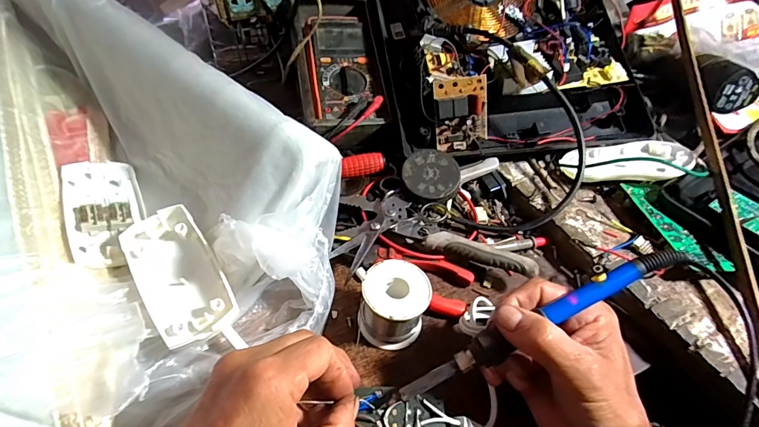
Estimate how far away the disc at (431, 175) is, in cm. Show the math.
Endpoints: (401, 175), (461, 175)
Actual size ~ 5.9 cm
Size in pixels = 461 - 401 = 60 px
Focal length ~ 400 px
Depth = focal length * actual size / size in pixels = 400 * 5.9 / 60 = 39.3 cm
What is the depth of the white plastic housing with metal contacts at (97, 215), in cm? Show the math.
Endpoints: (104, 161), (104, 268)
Actual size ~ 8.8 cm
Size in pixels = 268 - 161 = 107 px
Depth = focal length * actual size / size in pixels = 400 * 8.8 / 107 = 32.9 cm
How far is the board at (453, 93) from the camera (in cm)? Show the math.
Endpoints: (443, 37), (463, 150)
Actual size ~ 12.6 cm
Size in pixels = sqrt((463 - 443)**2 + (150 - 37)**2) = 115 px
Depth = focal length * actual size / size in pixels = 400 * 12.6 / 115 = 43.8 cm
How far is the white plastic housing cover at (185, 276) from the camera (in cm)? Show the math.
Endpoints: (168, 206), (235, 347)
Actual size ~ 11.4 cm
Size in pixels = sqrt((235 - 168)**2 + (347 - 206)**2) = 156 px
Depth = focal length * actual size / size in pixels = 400 * 11.4 / 156 = 29.2 cm
